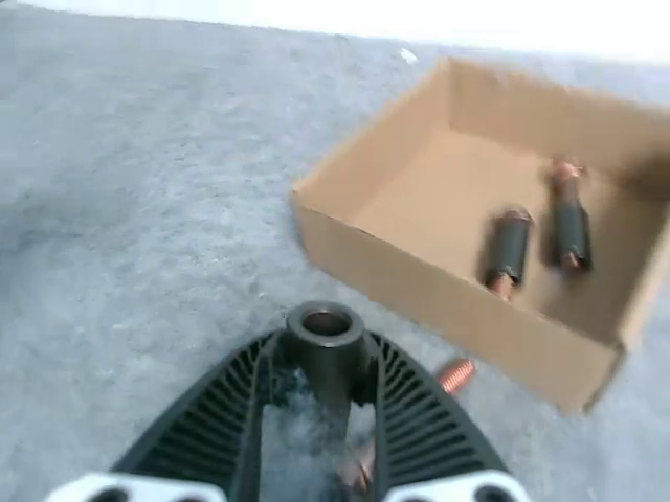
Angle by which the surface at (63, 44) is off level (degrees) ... 0°
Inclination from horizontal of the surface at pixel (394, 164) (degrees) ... 87°
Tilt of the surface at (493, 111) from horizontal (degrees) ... 89°
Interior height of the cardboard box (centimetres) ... 4.9 centimetres
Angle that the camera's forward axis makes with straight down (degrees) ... 44°
